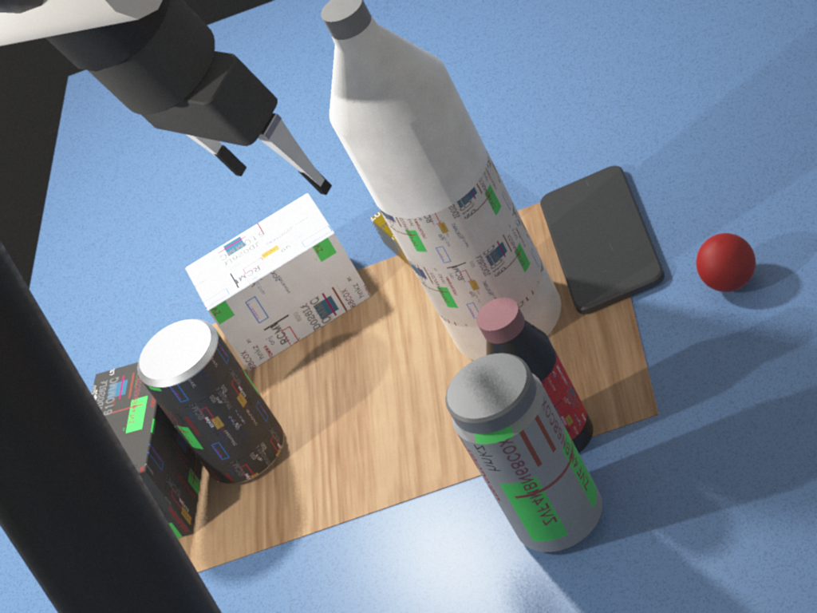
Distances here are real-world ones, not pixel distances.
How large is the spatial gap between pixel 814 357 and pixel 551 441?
215 mm

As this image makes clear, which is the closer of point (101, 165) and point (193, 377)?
point (193, 377)

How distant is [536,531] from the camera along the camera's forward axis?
4.311 feet

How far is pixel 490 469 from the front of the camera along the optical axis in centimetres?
127.7

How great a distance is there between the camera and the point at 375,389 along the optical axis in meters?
1.518

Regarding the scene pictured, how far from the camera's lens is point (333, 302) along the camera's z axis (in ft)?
5.203

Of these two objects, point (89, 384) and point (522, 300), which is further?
point (89, 384)

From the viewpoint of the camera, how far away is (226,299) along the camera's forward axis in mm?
1546

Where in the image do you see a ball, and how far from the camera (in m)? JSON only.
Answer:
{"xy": [725, 262], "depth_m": 1.410}

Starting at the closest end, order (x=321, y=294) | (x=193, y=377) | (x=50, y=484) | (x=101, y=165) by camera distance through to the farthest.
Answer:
1. (x=50, y=484)
2. (x=193, y=377)
3. (x=321, y=294)
4. (x=101, y=165)

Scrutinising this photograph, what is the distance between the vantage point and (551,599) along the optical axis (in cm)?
130.8

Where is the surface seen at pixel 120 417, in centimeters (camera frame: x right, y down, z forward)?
(-21.8, 8.4, 149.1)

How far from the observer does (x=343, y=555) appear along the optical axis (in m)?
1.411

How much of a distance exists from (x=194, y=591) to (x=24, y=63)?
8.883ft

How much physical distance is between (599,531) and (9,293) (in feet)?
1.624

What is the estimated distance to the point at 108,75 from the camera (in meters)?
1.200

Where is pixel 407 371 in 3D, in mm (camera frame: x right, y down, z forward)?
(-1, 50, 1517)

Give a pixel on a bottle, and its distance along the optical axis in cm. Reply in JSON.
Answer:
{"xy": [432, 177], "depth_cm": 136.4}

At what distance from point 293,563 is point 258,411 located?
125 mm
